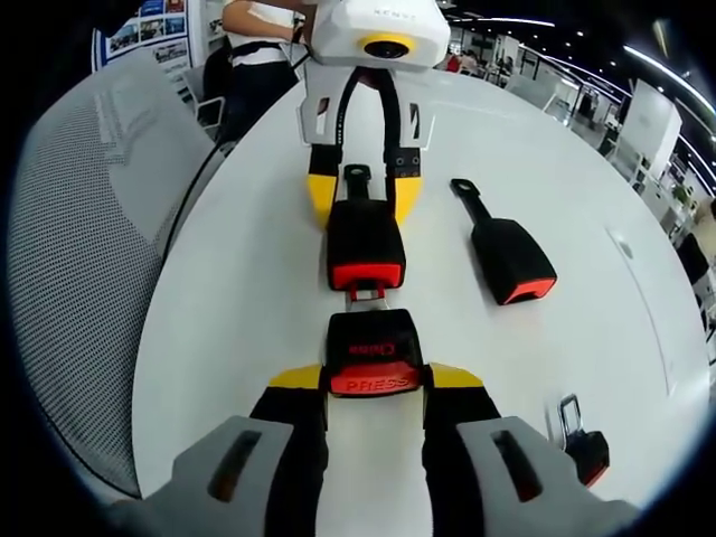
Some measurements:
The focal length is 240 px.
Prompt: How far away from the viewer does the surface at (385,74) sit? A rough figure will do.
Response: Approx. 128 millimetres.

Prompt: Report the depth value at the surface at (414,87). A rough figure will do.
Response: Approx. 134 millimetres.

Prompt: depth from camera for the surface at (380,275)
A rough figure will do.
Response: Approx. 147 millimetres.

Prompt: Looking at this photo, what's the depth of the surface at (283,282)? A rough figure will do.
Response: Approx. 162 millimetres.

